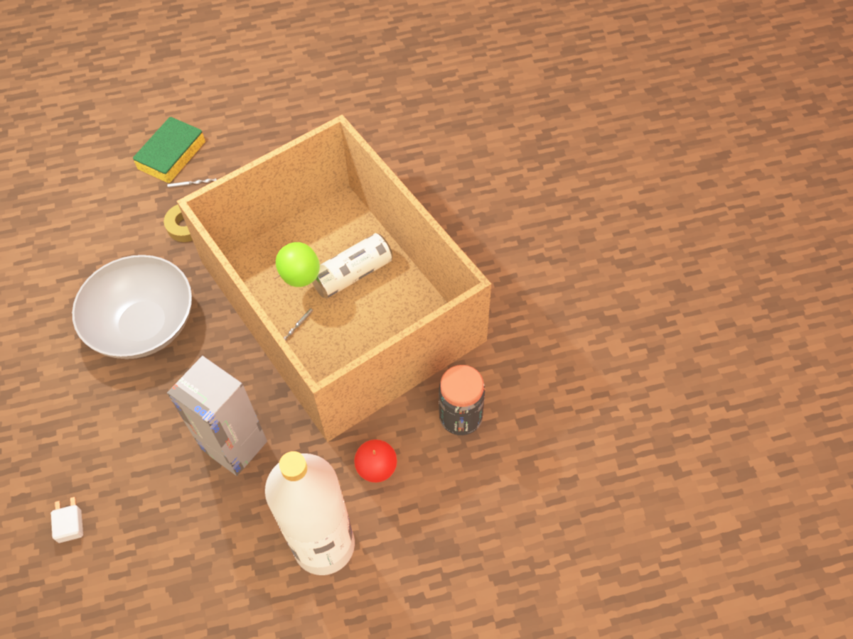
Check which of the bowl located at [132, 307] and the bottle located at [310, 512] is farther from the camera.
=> the bowl
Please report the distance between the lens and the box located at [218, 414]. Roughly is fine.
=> approximately 4 feet
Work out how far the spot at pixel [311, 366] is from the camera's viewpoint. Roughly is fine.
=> approximately 5 feet
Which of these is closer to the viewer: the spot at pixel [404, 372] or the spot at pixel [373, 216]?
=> the spot at pixel [404, 372]
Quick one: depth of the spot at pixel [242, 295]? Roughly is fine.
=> approximately 4 feet
